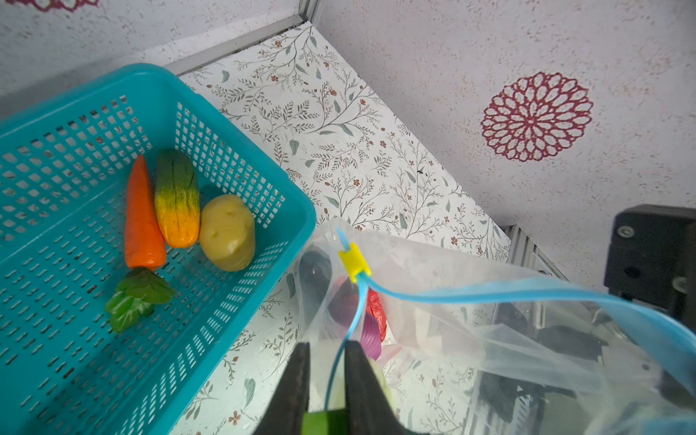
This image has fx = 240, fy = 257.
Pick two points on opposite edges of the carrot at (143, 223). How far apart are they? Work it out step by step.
Real size ≈ 14.1 cm
Opposite edges: (140, 155), (146, 267)
Apparent size = √((146 − 140)² + (267 − 155)²) = 112 px
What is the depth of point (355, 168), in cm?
48.4
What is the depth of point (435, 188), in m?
0.561
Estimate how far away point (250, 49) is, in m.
0.477
